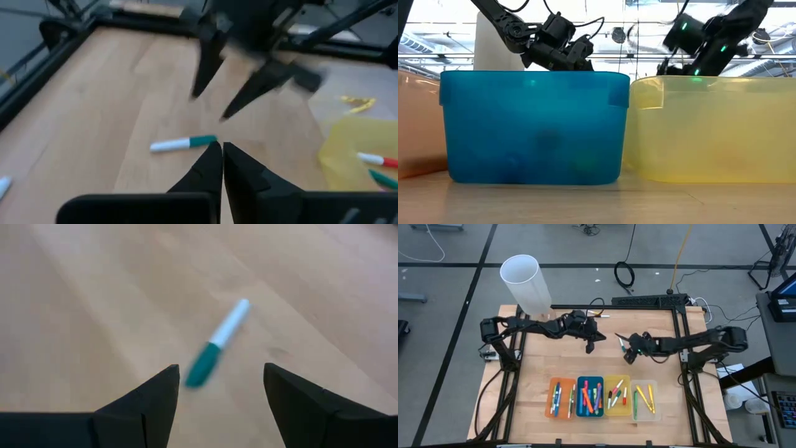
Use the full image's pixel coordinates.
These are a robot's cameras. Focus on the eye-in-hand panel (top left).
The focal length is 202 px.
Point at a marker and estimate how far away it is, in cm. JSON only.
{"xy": [184, 145], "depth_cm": 27.1}
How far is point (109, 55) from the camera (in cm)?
39.7
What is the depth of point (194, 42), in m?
0.470
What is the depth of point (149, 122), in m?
0.296
